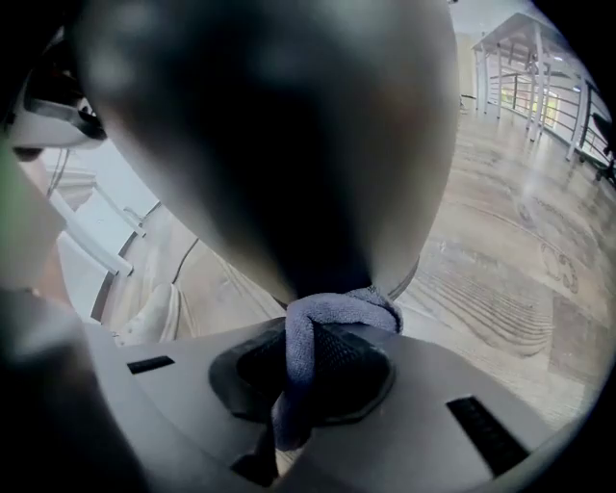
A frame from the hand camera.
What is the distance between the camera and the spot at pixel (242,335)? 6.9 cm from the camera.
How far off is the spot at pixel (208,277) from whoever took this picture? 24.0 cm or so.
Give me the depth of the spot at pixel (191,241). Roughly 37.0 cm from the viewpoint.
